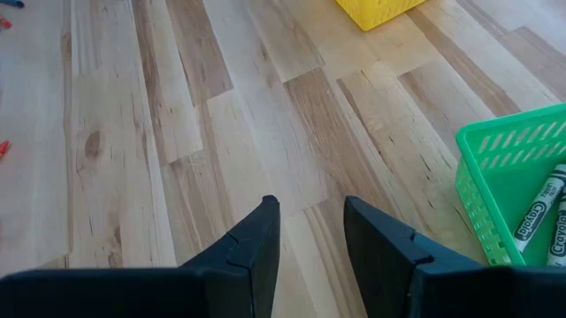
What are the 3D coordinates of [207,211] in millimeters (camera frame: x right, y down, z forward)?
(-66, 43, 231)

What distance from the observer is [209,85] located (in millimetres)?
285

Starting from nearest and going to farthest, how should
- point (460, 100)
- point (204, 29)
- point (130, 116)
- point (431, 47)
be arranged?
point (460, 100), point (431, 47), point (130, 116), point (204, 29)

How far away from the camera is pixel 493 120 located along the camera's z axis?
154mm

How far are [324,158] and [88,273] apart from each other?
0.201 metres

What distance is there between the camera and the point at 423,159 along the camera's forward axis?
0.212 metres

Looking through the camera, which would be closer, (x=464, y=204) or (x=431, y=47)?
(x=464, y=204)

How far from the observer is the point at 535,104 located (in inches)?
8.30

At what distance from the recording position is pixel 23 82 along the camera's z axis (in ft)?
1.144

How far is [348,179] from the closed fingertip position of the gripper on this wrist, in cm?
11.4

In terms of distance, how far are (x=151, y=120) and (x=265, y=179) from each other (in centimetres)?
13.9

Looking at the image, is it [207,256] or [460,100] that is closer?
[207,256]

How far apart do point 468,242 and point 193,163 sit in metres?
0.217

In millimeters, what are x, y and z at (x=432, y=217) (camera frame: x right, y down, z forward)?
(98, 40, 194)

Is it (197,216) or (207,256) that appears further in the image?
(197,216)

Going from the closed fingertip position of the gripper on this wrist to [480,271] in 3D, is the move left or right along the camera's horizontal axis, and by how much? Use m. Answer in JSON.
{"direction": "right", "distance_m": 0.017}

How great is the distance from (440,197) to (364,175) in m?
0.054

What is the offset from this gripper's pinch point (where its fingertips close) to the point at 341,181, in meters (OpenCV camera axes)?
(0.030, -0.001, 0.109)

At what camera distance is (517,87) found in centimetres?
21.9

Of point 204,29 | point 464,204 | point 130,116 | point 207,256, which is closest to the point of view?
point 207,256

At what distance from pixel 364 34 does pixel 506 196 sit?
0.181 meters

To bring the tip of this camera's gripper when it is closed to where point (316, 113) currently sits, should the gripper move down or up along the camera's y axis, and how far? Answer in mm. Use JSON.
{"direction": "up", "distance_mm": 57}

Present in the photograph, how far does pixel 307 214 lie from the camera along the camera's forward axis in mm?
213

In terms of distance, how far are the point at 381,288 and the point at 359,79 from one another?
210 millimetres

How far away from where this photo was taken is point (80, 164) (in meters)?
0.277

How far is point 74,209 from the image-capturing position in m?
0.258

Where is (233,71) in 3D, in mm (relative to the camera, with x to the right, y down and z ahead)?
(-56, -88, 286)
